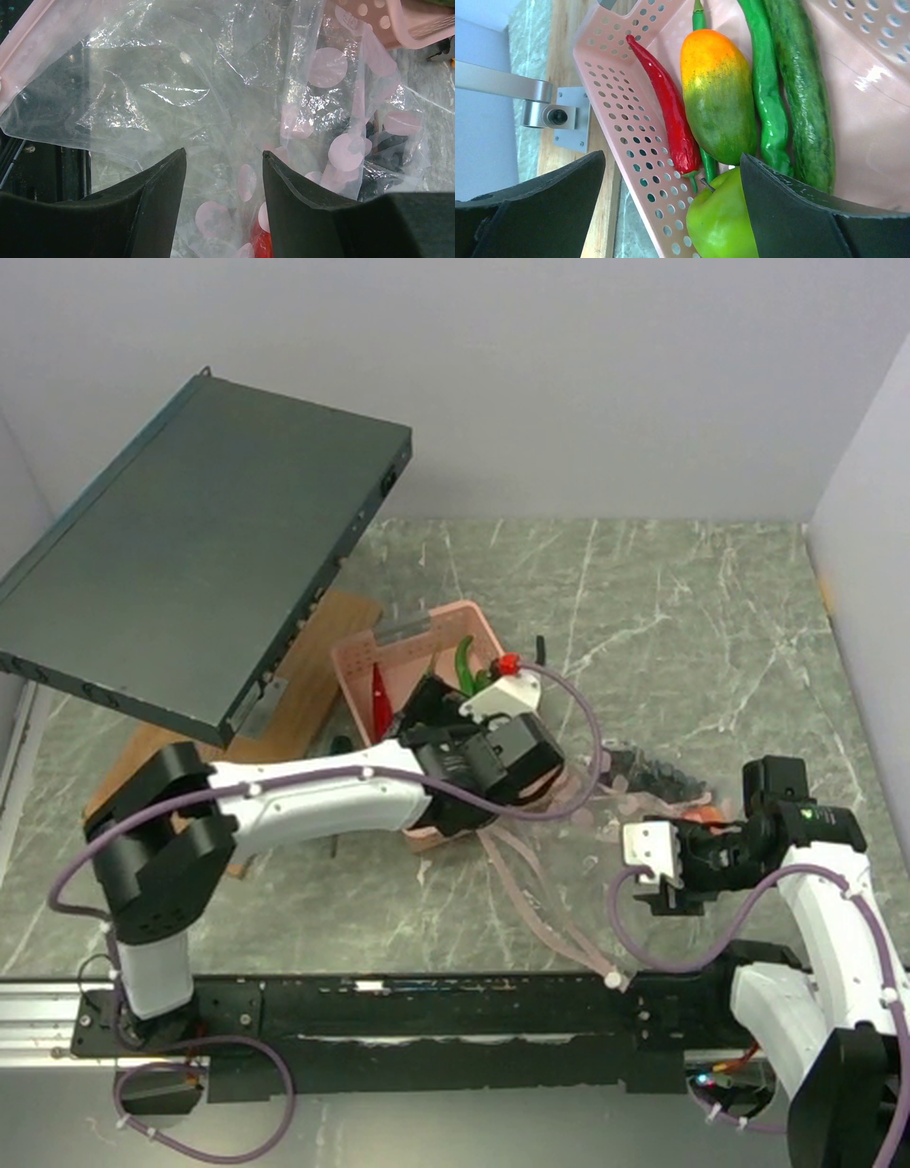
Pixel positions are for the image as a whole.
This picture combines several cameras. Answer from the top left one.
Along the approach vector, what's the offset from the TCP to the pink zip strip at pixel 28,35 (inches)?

Looks like 0.6 inches.

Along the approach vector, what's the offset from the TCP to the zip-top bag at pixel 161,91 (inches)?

Looks like 2.5 inches.

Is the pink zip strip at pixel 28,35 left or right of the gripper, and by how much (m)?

Roughly 0.085 meters left.

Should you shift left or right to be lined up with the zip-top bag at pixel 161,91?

Going by the photo, left.

